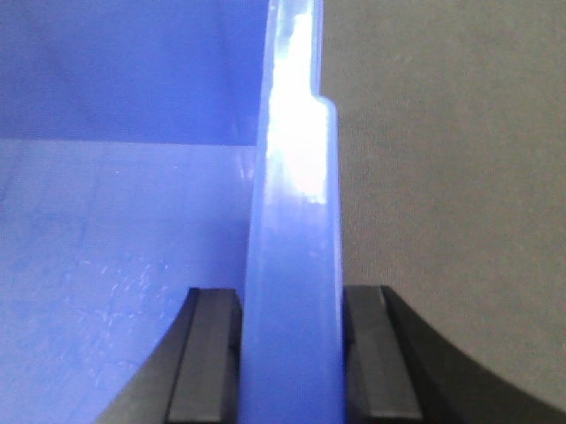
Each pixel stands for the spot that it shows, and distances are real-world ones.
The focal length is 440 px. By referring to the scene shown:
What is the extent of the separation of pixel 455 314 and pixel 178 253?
0.842 ft

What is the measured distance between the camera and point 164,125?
1.005 ft

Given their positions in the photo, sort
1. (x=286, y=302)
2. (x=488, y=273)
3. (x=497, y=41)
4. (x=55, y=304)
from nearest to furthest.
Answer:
(x=286, y=302), (x=55, y=304), (x=488, y=273), (x=497, y=41)

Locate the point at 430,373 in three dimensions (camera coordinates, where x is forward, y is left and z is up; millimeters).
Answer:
(75, -25, -30)

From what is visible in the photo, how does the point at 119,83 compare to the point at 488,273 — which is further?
the point at 488,273

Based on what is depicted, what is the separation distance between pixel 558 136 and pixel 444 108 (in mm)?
128

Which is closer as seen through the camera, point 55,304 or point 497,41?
point 55,304

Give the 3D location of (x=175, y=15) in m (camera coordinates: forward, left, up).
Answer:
(0.232, 0.056, 0.096)

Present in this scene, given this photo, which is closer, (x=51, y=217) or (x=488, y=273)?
(x=51, y=217)

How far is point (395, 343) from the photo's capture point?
0.296 feet

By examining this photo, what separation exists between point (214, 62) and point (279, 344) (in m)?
0.194

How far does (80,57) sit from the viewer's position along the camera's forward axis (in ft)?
0.838

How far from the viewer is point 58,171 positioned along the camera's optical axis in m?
0.320

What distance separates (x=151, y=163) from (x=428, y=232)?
0.899ft

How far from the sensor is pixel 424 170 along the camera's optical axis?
1.569 ft

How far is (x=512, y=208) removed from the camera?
0.453 m

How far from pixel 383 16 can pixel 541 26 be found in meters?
0.216

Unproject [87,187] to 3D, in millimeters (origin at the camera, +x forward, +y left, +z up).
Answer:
(315, 140, 7)

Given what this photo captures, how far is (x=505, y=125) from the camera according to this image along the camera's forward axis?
51.3 centimetres

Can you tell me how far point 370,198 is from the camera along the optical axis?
0.451m

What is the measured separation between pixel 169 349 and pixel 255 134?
236mm

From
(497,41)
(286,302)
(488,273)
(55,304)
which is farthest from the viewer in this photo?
(497,41)

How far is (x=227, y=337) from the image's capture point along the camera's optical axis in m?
0.091
